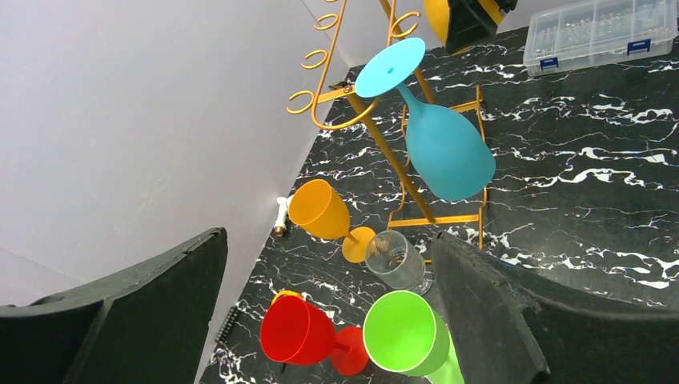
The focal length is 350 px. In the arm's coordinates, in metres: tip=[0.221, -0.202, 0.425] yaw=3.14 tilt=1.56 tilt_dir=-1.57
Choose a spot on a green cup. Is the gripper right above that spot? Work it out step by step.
Green cup: pixel (406, 335)
Spot straight below the gripper: below the picture
Offset right in the picture ≈ -0.082 m
Offset up in the picture ≈ 0.051 m
Picture right, in the arm's axes = (cos(yaw), sin(yaw)) = (cos(3.14), sin(3.14)) = (-1.000, 0.002)
Picture up, in the arm's axes = (-sin(yaw), cos(yaw)) = (-0.002, -1.000)
Move = offset right × picture right + offset up × picture up = -0.082 × (-1.000, 0.002) + 0.051 × (-0.002, -1.000) = (0.082, -0.051) m
Goal = tip + move = (0.221, -0.202) + (0.082, -0.051) = (0.303, -0.253) m
Length of the move = √(0.082² + (-0.051)²) = 0.097 m
Lined up (within 0.02 m)? 0.097 ≥ 0.02, so no
